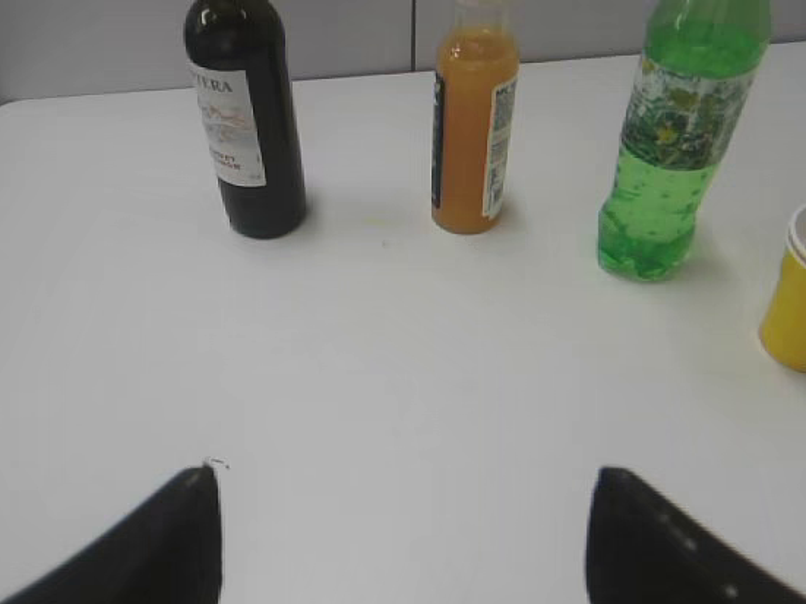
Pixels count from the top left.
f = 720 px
| measured fingertip distance to the bottle at (704,44) | 12.4 inches. |
| range to the paper cup at (805,332) from gripper tips | 13.9 inches. |
